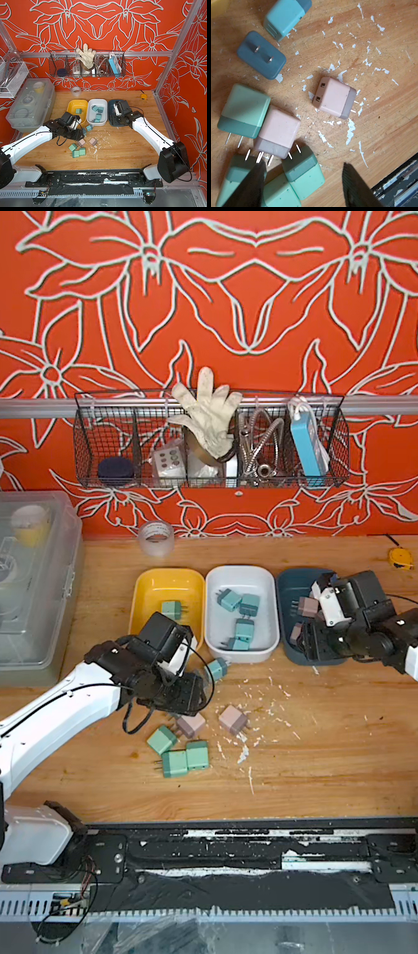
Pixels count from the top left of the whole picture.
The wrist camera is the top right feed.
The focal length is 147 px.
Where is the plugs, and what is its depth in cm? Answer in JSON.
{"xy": [333, 96], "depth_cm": 18.3}
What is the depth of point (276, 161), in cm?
19.2
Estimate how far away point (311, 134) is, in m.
0.207
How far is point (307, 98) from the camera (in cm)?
20.0
